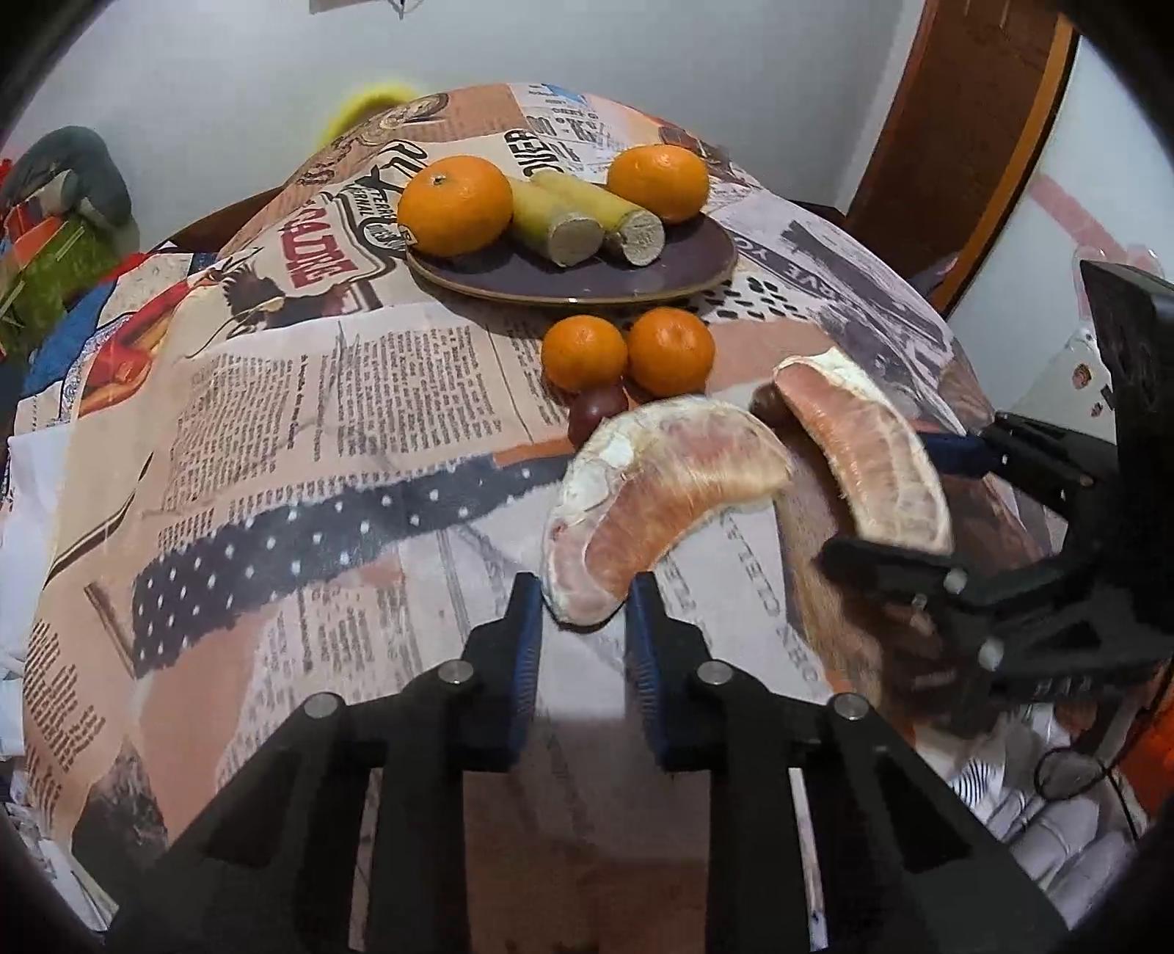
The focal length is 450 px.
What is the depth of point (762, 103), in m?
1.25
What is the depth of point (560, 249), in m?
0.22
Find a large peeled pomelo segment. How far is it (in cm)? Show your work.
Location: (662, 465)
Edges: (596, 431), (676, 541)
Apparent size = sqrt((676 - 596)^2 + (541 - 431)^2) = 136 px
Real size: about 4.3 cm
Depth = focal length * real size / apparent size = 450 * 4.3 / 136 = 14.2 cm
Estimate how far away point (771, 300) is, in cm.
23.7
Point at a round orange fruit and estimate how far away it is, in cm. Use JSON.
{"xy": [458, 203], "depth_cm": 18.9}
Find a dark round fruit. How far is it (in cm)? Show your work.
Location: (605, 402)
Edges: (569, 429), (622, 387)
Apparent size = sqrt((622 - 569)^2 + (429 - 387)^2) = 68 px
Real size: about 2.6 cm
Depth = focal length * real size / apparent size = 450 * 2.6 / 68 = 17.2 cm
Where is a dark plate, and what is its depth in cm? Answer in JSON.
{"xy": [698, 256], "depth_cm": 24.2}
